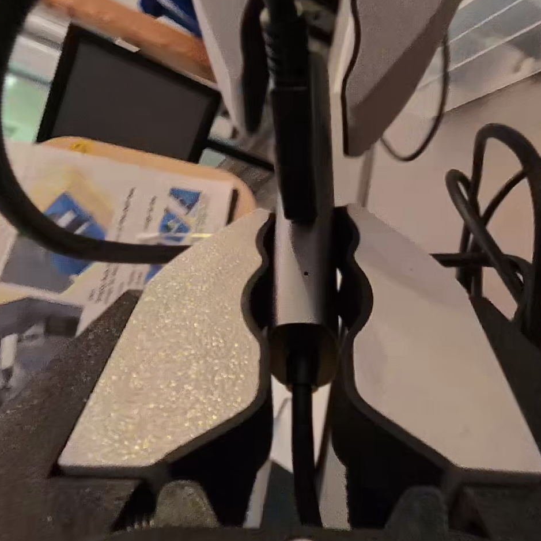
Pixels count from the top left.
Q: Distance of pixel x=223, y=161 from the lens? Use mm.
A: 4563
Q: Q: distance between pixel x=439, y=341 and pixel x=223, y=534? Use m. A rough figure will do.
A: 0.05
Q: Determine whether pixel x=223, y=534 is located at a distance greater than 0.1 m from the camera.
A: nope
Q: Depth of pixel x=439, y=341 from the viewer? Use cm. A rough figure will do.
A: 8
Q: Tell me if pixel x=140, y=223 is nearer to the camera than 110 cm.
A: yep
